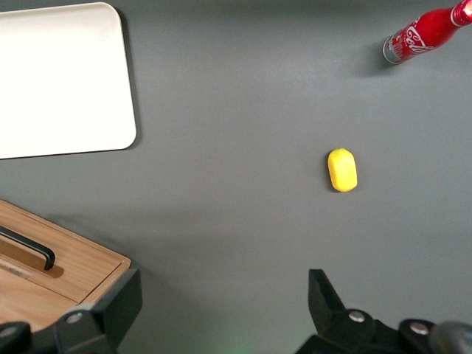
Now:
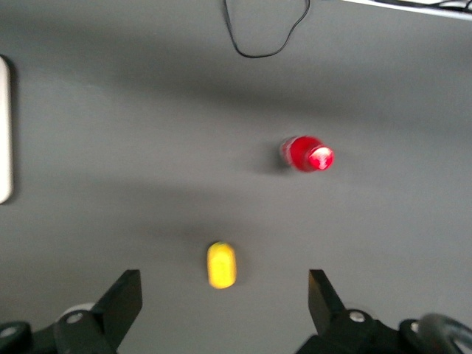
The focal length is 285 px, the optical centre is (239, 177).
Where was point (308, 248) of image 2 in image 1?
[421, 144]
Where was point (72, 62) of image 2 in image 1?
out of view
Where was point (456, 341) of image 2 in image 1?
on the gripper
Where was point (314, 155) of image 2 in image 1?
[465, 8]
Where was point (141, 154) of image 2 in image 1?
[251, 77]
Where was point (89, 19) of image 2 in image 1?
out of view
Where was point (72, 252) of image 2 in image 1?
[197, 183]
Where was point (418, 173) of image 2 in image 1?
out of view
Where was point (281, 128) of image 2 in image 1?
[382, 28]
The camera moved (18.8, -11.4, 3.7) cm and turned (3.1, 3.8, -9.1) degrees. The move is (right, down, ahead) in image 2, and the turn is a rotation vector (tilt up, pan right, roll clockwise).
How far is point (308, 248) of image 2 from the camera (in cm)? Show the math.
In image 1: (421, 144)
Lens distortion: small
Corrected for the turn = (421, 144) rotated by (-3.1, -3.8, 9.1) degrees = (397, 187)
Disparity in x = 397 - 308 = 89 px
Pixels from centre = 397 - 239 = 158 px
Depth = (focal length * move right - pixels from centre * move ahead) / disparity = (285 * 18.8 - 158 * 3.7) / 89 = (5358 - 584.6) / 89 = 4773.4 / 89 = 53.6 cm
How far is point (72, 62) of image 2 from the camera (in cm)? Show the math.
In image 1: out of view, so can't triangulate
Depth by eye ≈ 48.8 cm
